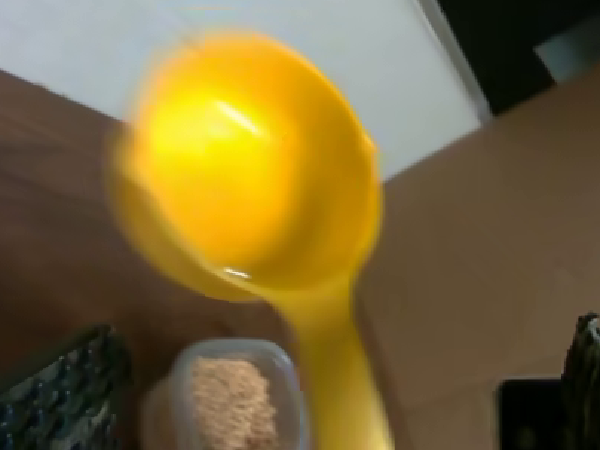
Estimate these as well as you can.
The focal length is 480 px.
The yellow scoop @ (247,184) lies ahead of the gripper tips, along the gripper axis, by 1.6 in.
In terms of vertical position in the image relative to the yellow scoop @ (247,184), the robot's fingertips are further down.
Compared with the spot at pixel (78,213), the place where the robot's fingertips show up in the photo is lower.
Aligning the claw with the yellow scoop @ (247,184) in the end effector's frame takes 1.0 in left and 0.7 in up.
